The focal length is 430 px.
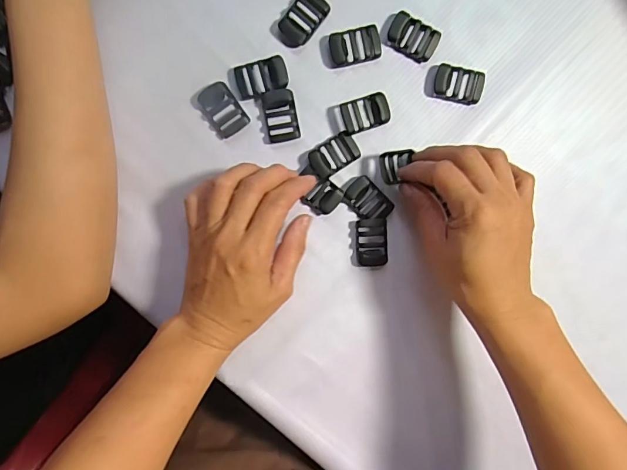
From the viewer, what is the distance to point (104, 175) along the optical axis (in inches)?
12.10

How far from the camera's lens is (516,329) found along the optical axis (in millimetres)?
270

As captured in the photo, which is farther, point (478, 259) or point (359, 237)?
point (359, 237)

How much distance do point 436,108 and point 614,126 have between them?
0.150 metres

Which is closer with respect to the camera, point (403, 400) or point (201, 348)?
point (201, 348)

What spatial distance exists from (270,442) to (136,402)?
0.711ft

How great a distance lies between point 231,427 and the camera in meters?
0.448

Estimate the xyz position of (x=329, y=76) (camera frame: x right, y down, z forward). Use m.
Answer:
(0.013, -0.123, 0.334)

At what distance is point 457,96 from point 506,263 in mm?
142

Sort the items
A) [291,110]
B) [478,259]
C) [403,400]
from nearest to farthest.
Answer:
[478,259] → [291,110] → [403,400]

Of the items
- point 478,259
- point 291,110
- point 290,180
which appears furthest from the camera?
point 291,110

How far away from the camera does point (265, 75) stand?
1.068ft

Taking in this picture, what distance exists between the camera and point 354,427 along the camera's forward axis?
37.0 cm

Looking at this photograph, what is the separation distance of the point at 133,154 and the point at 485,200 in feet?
0.847

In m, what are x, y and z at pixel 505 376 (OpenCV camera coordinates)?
(0.125, 0.092, 0.281)

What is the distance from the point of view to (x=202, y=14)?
0.323m

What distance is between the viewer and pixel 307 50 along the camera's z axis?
33.0 cm

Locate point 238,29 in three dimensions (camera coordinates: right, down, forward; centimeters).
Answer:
(-5.7, -15.6, 32.7)

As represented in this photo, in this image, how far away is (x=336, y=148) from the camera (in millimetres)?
338

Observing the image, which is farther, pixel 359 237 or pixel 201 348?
pixel 359 237

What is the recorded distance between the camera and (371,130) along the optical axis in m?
0.338

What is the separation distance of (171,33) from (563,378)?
0.356 m

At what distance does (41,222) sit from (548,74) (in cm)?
38.8
